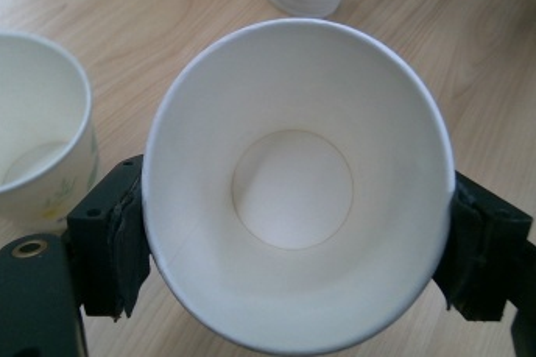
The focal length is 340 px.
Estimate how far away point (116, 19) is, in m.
0.26
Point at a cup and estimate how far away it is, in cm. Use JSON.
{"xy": [5, 148], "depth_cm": 18.6}
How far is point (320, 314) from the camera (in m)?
0.08
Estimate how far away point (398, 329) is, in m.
0.19
